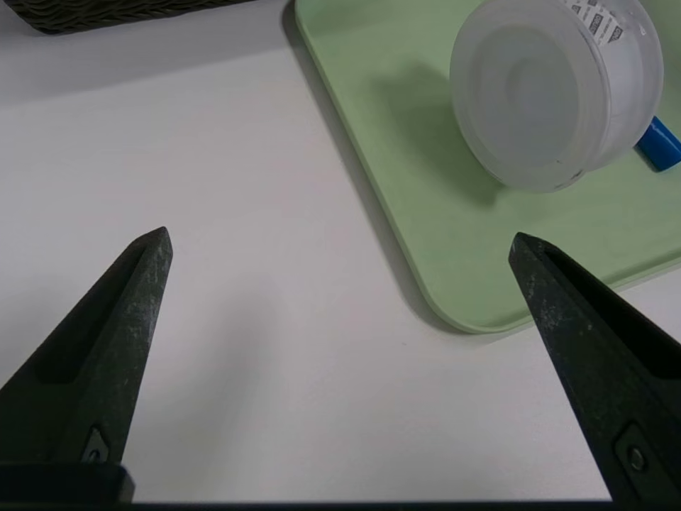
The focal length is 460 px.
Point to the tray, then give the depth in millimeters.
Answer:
(418,177), 286 millimeters

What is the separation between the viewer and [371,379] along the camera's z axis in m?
0.236

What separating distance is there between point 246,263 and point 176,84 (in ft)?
0.433

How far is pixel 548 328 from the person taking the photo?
0.110 m

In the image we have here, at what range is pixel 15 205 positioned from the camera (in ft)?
0.780

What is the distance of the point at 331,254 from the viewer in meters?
0.259

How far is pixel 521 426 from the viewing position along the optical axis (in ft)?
0.790

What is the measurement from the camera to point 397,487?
0.219m

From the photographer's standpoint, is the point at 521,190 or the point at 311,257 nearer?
the point at 311,257

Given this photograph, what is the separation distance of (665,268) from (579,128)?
0.126 meters

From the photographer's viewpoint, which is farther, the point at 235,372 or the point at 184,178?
the point at 184,178

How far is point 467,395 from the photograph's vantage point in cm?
24.2

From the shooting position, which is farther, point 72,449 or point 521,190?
point 521,190

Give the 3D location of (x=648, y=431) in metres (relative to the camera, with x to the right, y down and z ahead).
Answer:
(0.050, 0.028, 0.077)

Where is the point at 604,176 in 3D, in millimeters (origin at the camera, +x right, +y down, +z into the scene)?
(171, -51, 311)

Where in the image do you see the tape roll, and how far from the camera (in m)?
(545, 91), 0.232 m

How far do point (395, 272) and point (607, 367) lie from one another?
176 millimetres

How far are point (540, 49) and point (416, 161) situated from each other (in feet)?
0.298

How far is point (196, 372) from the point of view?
0.222 m
